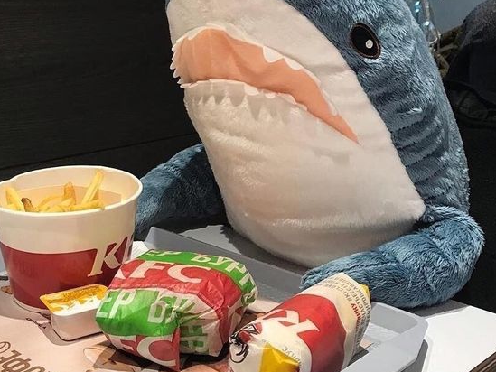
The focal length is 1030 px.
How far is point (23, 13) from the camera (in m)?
1.099
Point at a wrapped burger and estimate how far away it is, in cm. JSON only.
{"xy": [175, 305], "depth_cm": 76.4}
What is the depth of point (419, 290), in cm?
86.5
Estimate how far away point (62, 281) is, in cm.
83.8
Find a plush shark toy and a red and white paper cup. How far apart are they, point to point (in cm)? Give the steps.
Plush shark toy: at (310, 100), depth ≈ 85.2 cm
Red and white paper cup: at (64, 232), depth ≈ 82.4 cm
Offset in the image plane ≈ 22.7 cm
Depth offset = 85.2 − 82.4 = 2.8 cm
Distance = √(offset in the image plane² + depth offset²) = √(22.7² + 2.8²) = 22.9 cm
